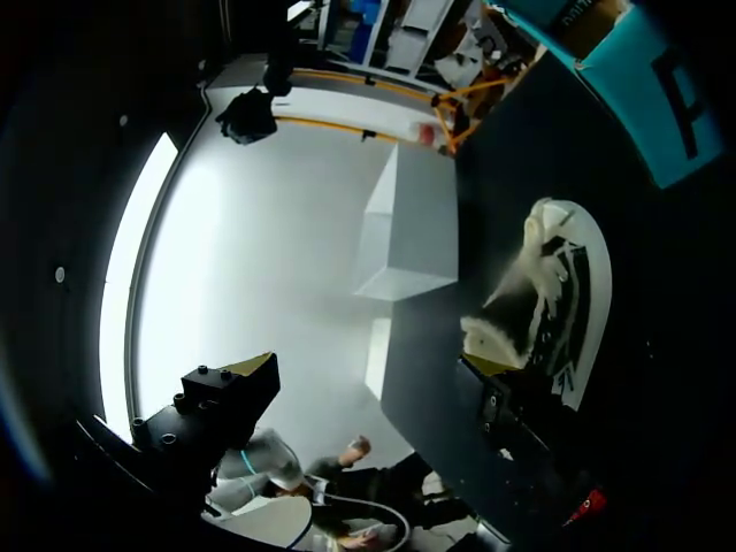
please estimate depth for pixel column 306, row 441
approximately 1.40 m
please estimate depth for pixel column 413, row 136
approximately 2.07 m
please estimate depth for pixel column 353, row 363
approximately 1.58 m
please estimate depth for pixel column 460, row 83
approximately 1.64 m
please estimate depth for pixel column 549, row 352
approximately 0.14 m
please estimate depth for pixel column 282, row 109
approximately 1.81 m
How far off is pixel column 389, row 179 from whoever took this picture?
approximately 0.61 m
